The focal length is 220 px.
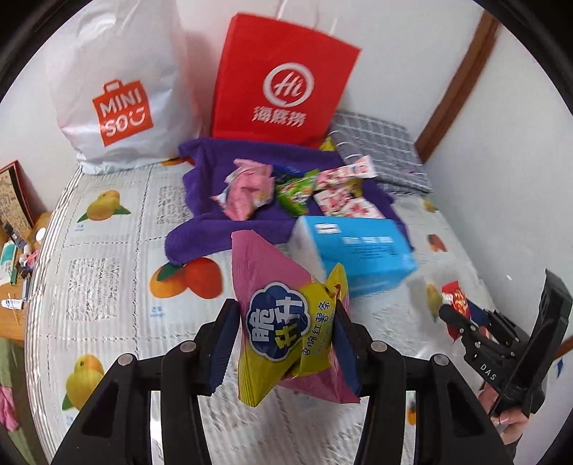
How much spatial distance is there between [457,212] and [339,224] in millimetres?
620

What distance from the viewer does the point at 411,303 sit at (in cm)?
28.5

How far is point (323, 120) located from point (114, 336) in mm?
469

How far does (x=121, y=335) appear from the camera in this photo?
161 mm

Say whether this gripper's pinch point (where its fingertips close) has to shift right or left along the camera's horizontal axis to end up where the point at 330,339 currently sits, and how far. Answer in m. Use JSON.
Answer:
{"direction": "right", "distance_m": 0.024}

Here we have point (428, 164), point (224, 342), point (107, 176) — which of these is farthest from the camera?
point (428, 164)

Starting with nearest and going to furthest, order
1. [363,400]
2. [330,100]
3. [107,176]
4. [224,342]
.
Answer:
[224,342], [363,400], [107,176], [330,100]

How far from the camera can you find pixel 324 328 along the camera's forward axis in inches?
3.95

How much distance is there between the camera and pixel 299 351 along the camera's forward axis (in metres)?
0.098

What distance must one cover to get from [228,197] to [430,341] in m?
0.351

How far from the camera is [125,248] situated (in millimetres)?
216

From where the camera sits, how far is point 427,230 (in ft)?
1.399

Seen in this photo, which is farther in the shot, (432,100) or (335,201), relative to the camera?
(432,100)

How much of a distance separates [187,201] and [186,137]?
0.146 m

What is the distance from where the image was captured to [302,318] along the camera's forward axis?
0.318 ft

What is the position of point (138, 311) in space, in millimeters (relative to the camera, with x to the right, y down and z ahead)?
(-145, 65, 182)

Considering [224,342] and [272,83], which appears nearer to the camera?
[224,342]

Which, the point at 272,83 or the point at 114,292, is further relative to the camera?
the point at 272,83

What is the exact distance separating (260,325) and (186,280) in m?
0.154

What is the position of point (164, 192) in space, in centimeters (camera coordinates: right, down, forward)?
(-17.2, -8.2, 28.3)

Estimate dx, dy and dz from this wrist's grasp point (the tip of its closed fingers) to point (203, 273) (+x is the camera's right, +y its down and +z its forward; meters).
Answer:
(-0.087, -0.006, 0.100)

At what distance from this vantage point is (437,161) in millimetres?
591

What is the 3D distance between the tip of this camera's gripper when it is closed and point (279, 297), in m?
0.035

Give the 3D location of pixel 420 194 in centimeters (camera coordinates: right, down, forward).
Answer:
(39.4, -15.2, 52.6)

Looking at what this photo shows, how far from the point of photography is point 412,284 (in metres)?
0.308

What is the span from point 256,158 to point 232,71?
167mm

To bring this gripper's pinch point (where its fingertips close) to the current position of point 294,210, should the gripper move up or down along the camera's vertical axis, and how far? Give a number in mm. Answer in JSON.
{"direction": "up", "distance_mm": 86}
